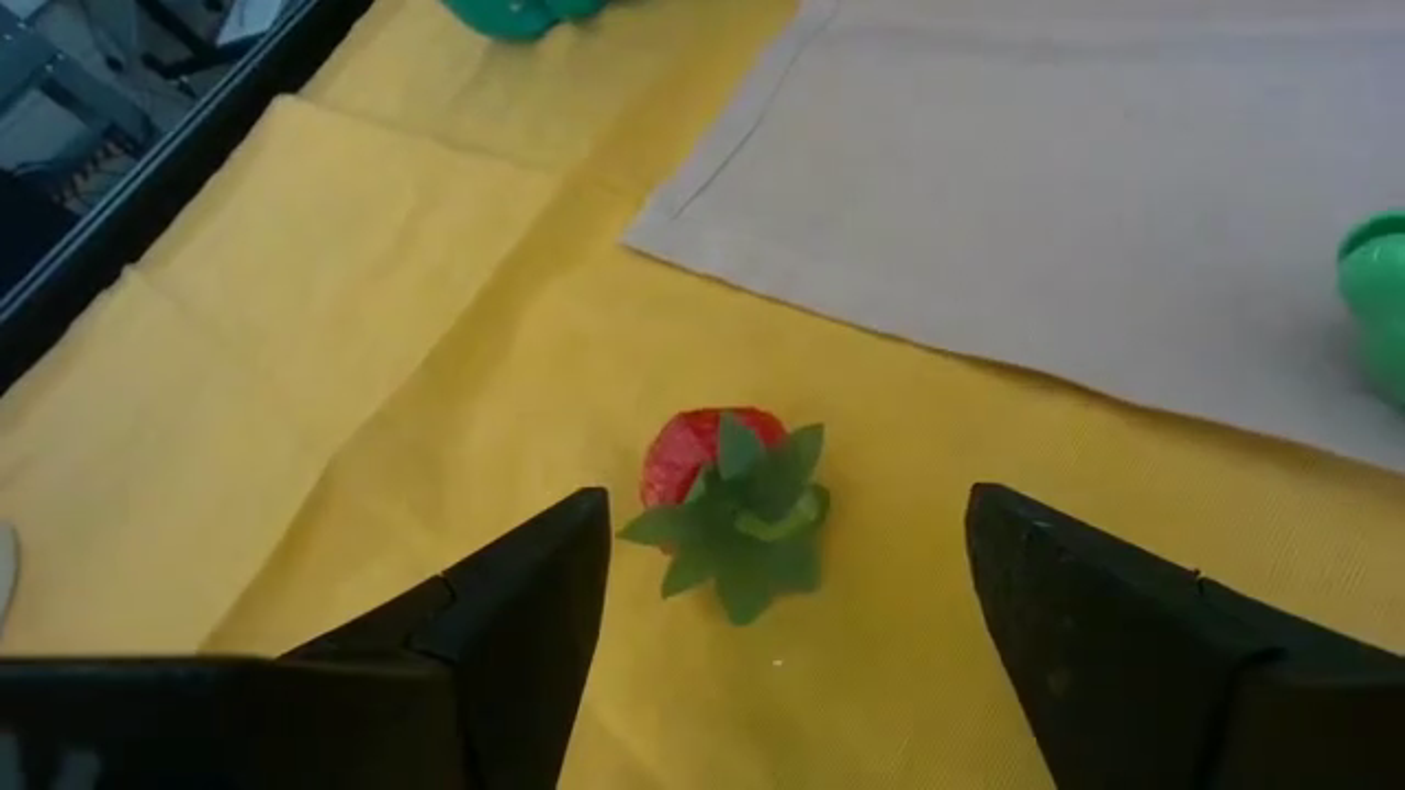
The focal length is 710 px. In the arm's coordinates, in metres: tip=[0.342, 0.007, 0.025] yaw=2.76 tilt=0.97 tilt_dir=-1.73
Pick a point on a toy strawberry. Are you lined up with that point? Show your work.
Toy strawberry: pixel (729, 492)
Going straight down, the gripper lands at: (810, 583)
Error right in the picture ≈ -0.009 m
Error up in the picture ≈ 0.010 m
Picture right, in the arm's axes = (cos(yaw), sin(yaw)) = (cos(2.76), sin(2.76)) = (-0.928, 0.372)
Picture up, in the arm's axes = (-sin(yaw), cos(yaw)) = (-0.372, -0.928)
Move = error right · picture right + error up · picture up = -0.009 · (-0.928, 0.372) + 0.010 · (-0.372, -0.928) = (0.005, -0.013) m
Goal = tip + move = (0.342, 0.007) + (0.005, -0.013) = (0.347, -0.006) m
Distance to move = √(0.005² + (-0.013)²) = 0.014 m
Lined up (within 0.02 m)? 0.014 < 0.02, so yes
